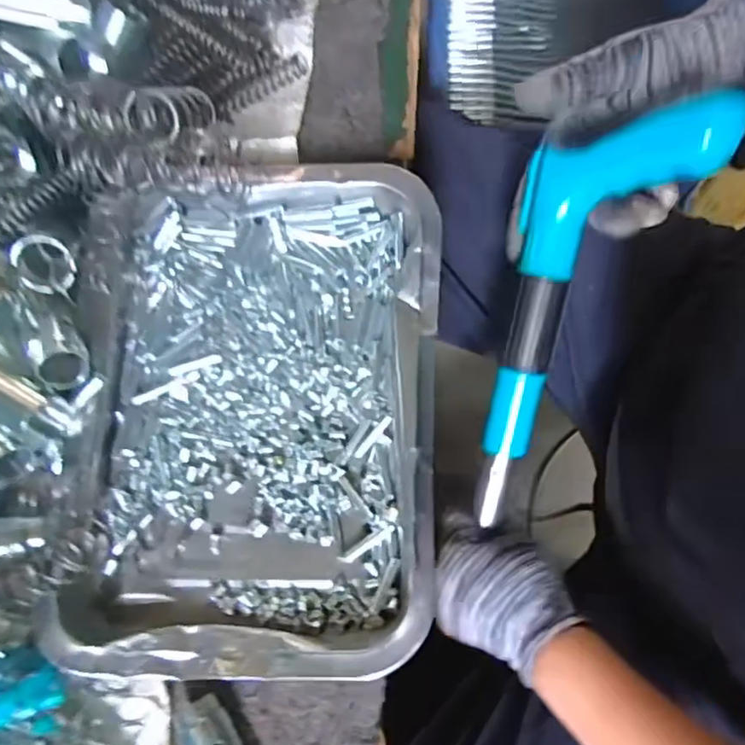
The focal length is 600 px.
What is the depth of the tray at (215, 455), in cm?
30.4
